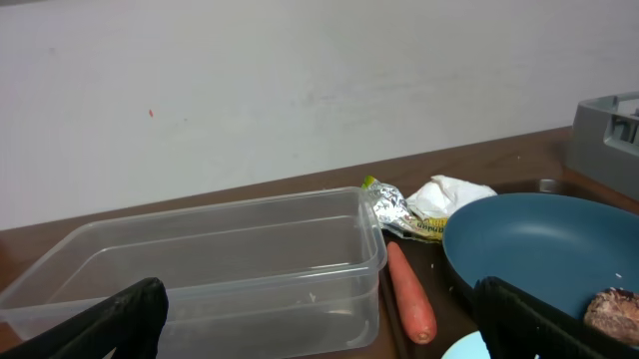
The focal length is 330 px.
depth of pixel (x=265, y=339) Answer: Around 269mm
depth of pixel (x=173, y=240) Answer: Around 365mm
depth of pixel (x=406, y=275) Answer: Around 317mm
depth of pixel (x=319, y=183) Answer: Around 592mm
